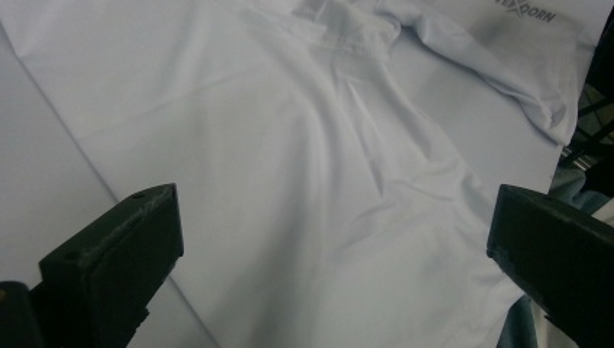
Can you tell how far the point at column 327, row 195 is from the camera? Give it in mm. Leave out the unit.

199

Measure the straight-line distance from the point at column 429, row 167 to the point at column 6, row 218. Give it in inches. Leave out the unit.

9.8

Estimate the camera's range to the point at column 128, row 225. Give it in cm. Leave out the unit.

6.5

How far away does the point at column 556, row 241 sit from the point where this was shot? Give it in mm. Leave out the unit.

69

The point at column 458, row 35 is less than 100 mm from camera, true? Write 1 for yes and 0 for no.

0

